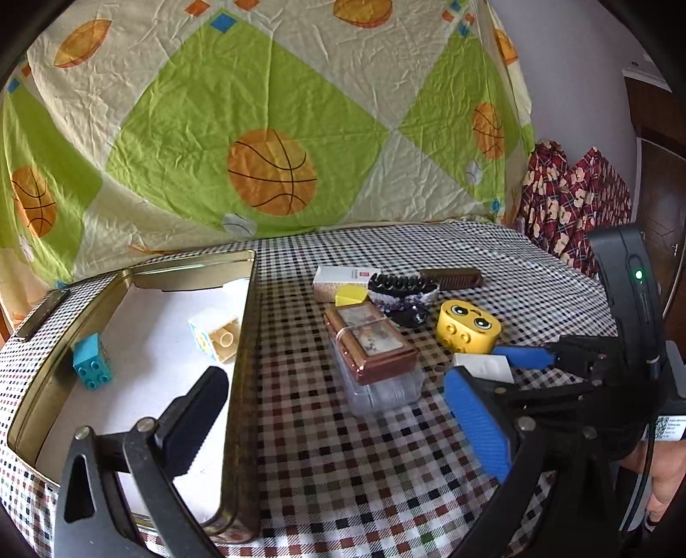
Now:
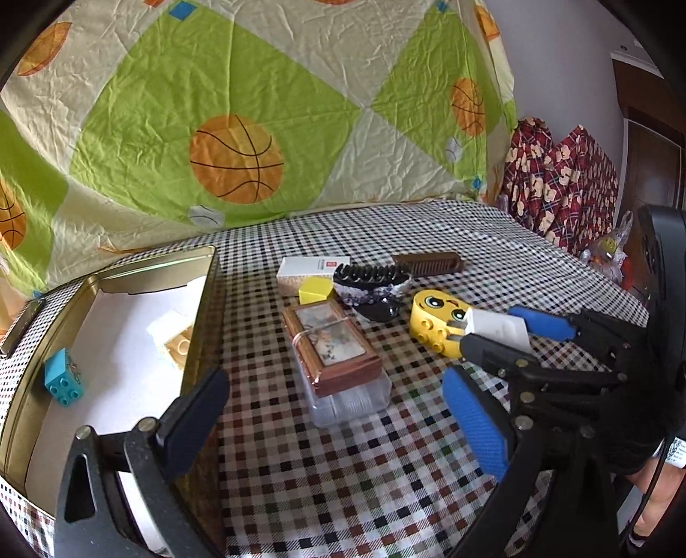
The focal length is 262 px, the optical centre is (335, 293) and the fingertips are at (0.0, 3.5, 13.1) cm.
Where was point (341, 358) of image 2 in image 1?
[382, 349]
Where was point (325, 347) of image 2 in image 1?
[367, 341]
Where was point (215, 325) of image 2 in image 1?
[254, 323]
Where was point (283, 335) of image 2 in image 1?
[320, 335]
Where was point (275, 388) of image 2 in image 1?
[314, 381]
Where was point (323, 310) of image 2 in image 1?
[363, 311]
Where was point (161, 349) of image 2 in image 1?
[203, 340]
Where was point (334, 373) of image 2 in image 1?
[377, 362]
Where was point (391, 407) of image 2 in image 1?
[421, 400]
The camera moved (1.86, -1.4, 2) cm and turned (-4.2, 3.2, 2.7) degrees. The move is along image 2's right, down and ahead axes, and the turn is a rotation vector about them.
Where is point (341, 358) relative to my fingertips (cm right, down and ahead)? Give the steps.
Match in image 1: (382, 349)
Lens distortion: small
Without the rotation = (382, 349) rotated by (4.2, -3.2, -2.7) degrees = (369, 327)
Shift in y = 327 - 358 = -31 px
Pixels from centre = 327 - 293 = 34 px
Depth = (focal length · move down - pixels from centre · move ahead) / shift = (262 · (-1.4) - 34 · 2) / (-31) = (-366.8 - 68) / (-31) = -434.8 / (-31) = 14.0 cm
Right of the camera = (x - centre x) · depth / focal length = (341 - 335) · 14.0 / 262 = 0.3 cm
Down from the camera = (y - centre y) · depth / focal length = (358 - 293) · 14.0 / 262 = 3.5 cm
From the fingertips = (right, down, depth) - fingertips = (0.3, 3.5, 14.0) - (0.0, 3.5, 13.1) = (0.3, 0.0, 0.9) cm
Between the fingers? maybe
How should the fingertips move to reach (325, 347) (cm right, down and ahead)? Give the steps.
Match in image 1: (367, 341)
Lens distortion: small
Without the rotation = (367, 341) rotated by (4.2, -3.2, -2.7) degrees = (354, 320)
Shift in x = 354 - 325 = 29 px
Pixels from centre = 354 - 335 = 19 px
Depth = (focal length · move right - pixels from centre · move ahead) / shift = (262 · 1.86 - 19 · 2) / 29 = (487.32 - 38) / 29 = 449.32 / 29 = 15.5 cm
Right of the camera = (x - centre x) · depth / focal length = (325 - 335) · 15.5 / 262 = -0.6 cm
Down from the camera = (y - centre y) · depth / focal length = (347 - 293) · 15.5 / 262 = 3.2 cm
From the fingertips = (right, down, depth) - fingertips = (-0.6, 3.2, 15.5) - (0.0, 3.5, 13.1) = (-0.6, -0.3, 2.4) cm
Between the fingers? no
